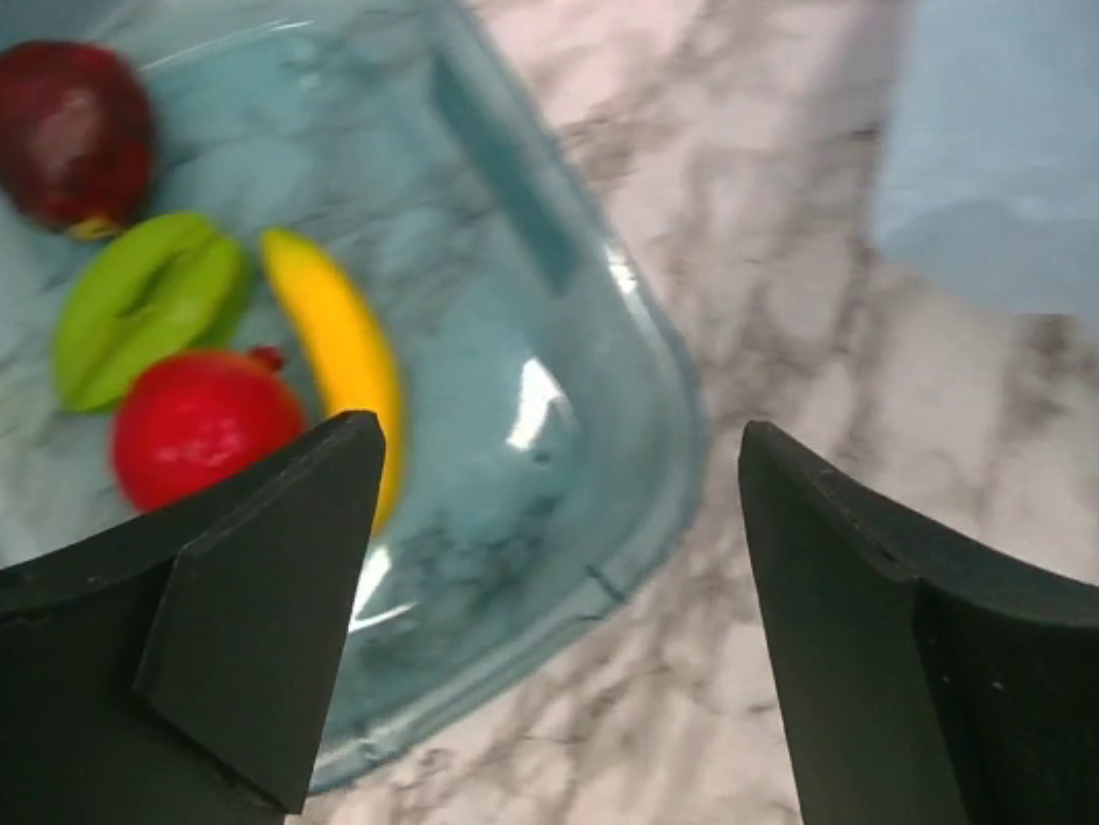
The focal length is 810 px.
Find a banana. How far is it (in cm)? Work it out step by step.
Position in the image: (351, 355)
Edge pixels: (318, 383), (392, 351)
Apparent size = √((392 − 318)² + (383 − 351)²) = 81 px
True size ≈ 3.5 cm
Distance = focal length × true size / apparent size = 810 × 3.5 / 81 = 35.0 cm
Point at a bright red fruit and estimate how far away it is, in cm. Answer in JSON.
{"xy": [203, 413], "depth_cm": 30.5}
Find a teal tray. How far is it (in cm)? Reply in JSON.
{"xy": [337, 104], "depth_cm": 42.0}
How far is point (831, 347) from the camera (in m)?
0.425
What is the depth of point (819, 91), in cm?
46.2
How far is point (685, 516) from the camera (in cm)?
31.1
